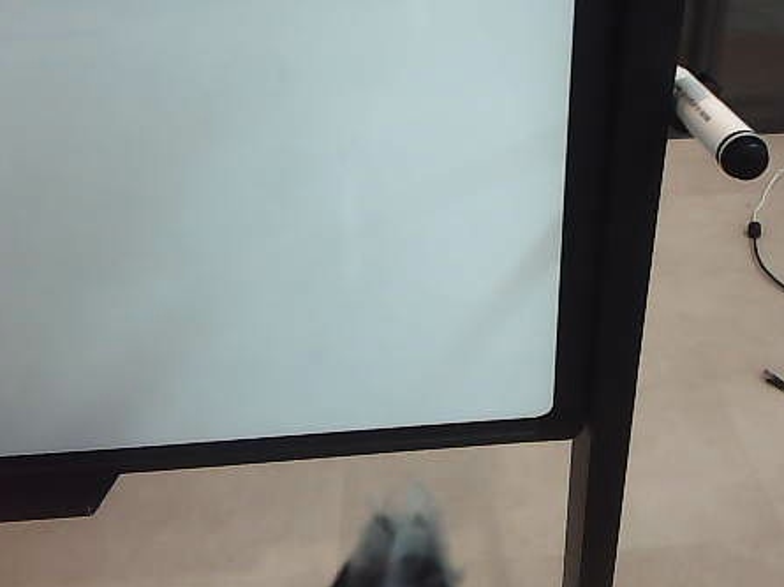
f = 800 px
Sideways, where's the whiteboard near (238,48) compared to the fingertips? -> Estimate: 0.079 m to the left.
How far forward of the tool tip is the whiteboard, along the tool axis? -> It's 0.212 m.
